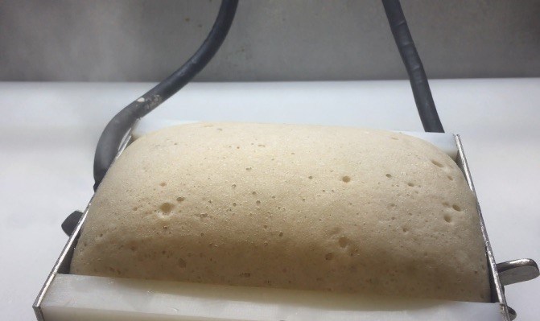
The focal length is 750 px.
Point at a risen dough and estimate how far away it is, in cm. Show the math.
Location: (286, 213)
Endpoints: (93, 200), (476, 223)
Apparent size = √((476 - 93)² + (223 - 200)²) = 384 px
Physical size ≈ 17.5 cm
Distance from the camera = focal length × physical size / apparent size = 750 × 17.5 / 384 = 34.2 cm
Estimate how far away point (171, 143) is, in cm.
37.5
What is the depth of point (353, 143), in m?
0.370
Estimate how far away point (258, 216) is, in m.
0.338
